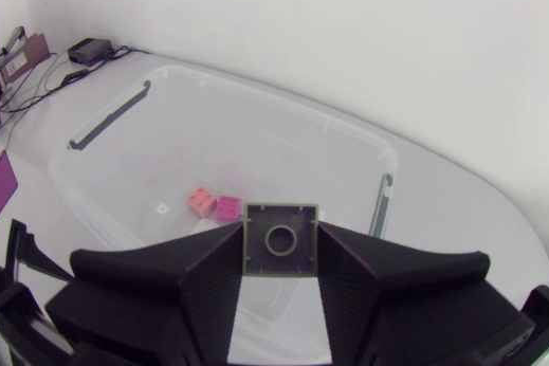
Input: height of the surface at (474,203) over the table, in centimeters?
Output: 0.0 centimeters.
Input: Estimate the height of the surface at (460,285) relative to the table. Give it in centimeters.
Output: 27.3 centimeters.
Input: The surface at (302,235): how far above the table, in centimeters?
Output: 22.1 centimeters.
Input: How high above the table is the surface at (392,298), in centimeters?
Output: 27.0 centimeters.
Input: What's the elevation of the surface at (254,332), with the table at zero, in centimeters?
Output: 0.0 centimeters.
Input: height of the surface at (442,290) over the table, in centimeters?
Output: 27.2 centimeters.
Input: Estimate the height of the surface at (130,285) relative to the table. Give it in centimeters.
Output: 26.9 centimeters.
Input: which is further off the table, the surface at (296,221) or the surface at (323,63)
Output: The surface at (296,221).
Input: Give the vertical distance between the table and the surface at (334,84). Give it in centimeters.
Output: 5.3 centimeters.
